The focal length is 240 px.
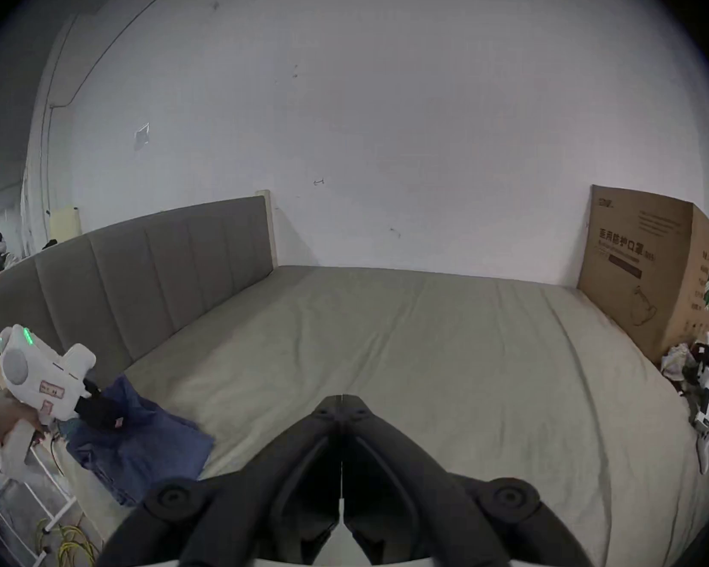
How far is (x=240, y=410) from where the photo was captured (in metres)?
0.35

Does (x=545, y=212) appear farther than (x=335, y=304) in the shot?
Yes

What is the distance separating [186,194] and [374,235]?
1.14m

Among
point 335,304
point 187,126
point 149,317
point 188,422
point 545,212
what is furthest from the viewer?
point 187,126

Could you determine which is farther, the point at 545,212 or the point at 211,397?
the point at 545,212

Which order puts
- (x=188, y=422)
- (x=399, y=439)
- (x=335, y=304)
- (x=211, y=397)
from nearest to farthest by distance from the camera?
(x=399, y=439) → (x=188, y=422) → (x=211, y=397) → (x=335, y=304)

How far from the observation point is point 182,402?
1.133 feet

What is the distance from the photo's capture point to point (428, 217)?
3.113 ft

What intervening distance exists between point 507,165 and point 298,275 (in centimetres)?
99.1

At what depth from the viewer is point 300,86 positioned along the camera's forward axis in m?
0.84

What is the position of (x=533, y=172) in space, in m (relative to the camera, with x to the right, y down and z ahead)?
(0.736, -0.462, 0.761)

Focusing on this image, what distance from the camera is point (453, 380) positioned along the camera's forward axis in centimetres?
41.4

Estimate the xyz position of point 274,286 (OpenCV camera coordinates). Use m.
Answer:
(-0.304, 0.010, 0.895)

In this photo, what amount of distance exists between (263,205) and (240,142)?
384mm

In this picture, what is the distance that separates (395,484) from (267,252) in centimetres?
110.9

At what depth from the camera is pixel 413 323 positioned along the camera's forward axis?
61.4 cm

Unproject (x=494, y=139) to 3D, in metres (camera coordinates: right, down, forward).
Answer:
(0.560, -0.576, 0.762)

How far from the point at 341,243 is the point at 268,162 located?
52.5 centimetres

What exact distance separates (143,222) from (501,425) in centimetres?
89.5

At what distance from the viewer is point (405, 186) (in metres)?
0.93

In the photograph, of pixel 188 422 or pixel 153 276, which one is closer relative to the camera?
pixel 188 422

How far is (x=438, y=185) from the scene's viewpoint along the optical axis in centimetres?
89.1

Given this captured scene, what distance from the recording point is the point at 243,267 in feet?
2.94
